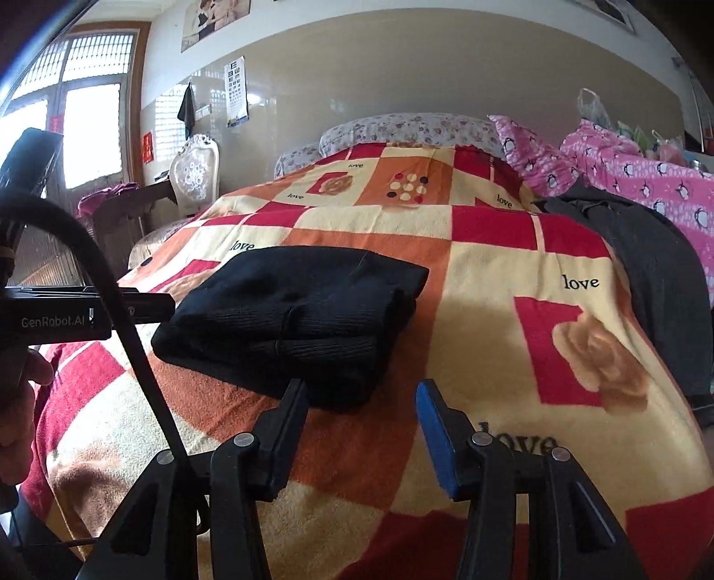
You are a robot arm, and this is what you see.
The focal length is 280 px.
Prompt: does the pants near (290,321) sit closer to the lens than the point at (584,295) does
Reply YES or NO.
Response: YES

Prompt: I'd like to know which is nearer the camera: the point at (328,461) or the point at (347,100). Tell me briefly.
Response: Going with the point at (328,461).

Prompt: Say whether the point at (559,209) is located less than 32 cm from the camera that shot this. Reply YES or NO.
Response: NO

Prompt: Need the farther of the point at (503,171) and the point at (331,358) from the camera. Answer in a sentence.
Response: The point at (503,171), it's more distant.

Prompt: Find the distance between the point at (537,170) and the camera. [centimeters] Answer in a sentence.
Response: Its depth is about 76.8 cm.

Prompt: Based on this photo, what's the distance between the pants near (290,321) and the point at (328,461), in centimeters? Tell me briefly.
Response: Straight line: 7.6 cm.

